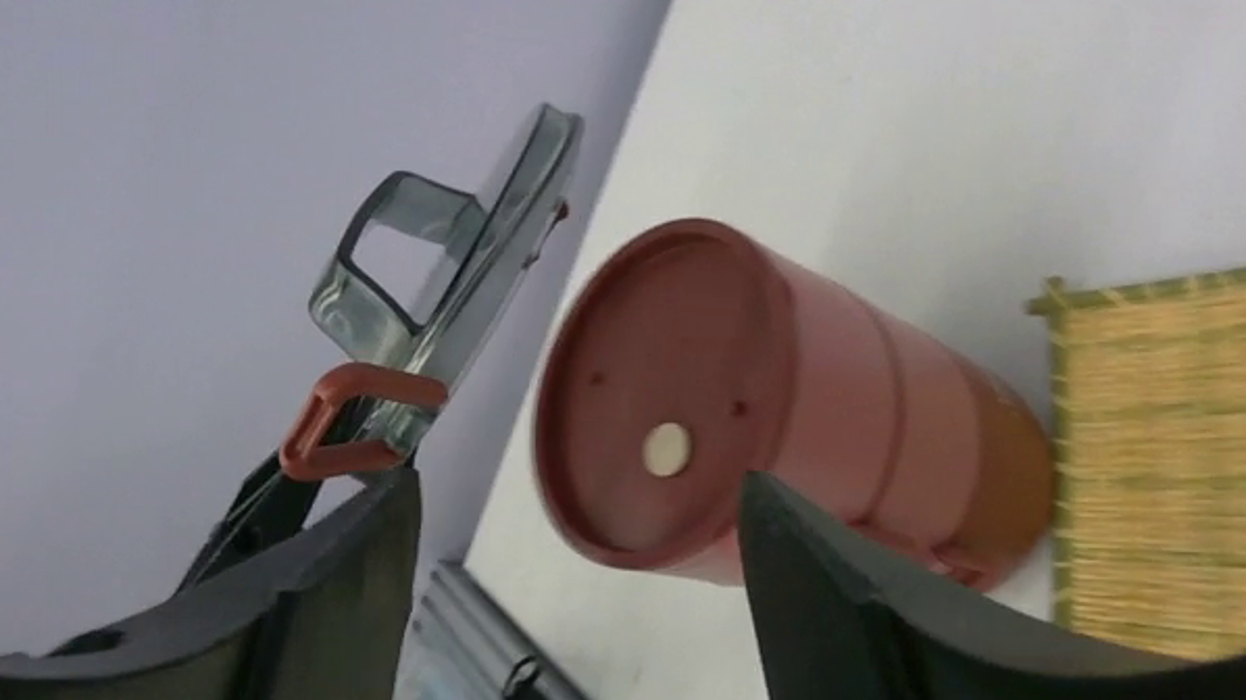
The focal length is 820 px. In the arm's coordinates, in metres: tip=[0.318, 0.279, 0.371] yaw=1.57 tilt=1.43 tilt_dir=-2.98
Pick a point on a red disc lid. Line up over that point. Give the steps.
Red disc lid: at (665, 396)
Going straight down, the gripper lands at: (1221, 660)
Offset right in the image ≈ -0.101 m
Offset up in the image ≈ 0.097 m
Image right, in the arm's axes = (cos(yaw), sin(yaw)) = (cos(1.57), sin(1.57)) = (0.001, 1.000)
Image up, in the arm's axes = (-sin(yaw), cos(yaw)) = (-1.000, 0.001)
Move = offset right · image right + offset up · image up = -0.101 · (0.001, 1.000) + 0.097 · (-1.000, 0.001) = (-0.097, -0.101) m
Goal = tip + move = (0.318, 0.279) + (-0.097, -0.101) = (0.221, 0.178) m
Length of the move = √((-0.097)² + (-0.101)²) = 0.140 m
Already lined up (within 0.02 m)? 0.140 ≥ 0.02, so no
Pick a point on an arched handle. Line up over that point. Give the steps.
Arched handle: at (309, 459)
Going straight down, the gripper lands at: (1221, 660)
Offset right in the image ≈ -0.081 m
Offset up in the image ≈ 0.026 m
Image right, in the arm's axes = (cos(yaw), sin(yaw)) = (cos(1.57), sin(1.57)) = (0.001, 1.000)
Image up, in the arm's axes = (-sin(yaw), cos(yaw)) = (-1.000, 0.001)
Move = offset right · image right + offset up · image up = -0.081 · (0.001, 1.000) + 0.026 · (-1.000, 0.001) = (-0.026, -0.081) m
Goal = tip + move = (0.318, 0.279) + (-0.026, -0.081) = (0.292, 0.198) m
Length of the move = √((-0.026)² + (-0.081)²) = 0.085 m
Already lined up (within 0.02 m)? 0.085 ≥ 0.02, so no
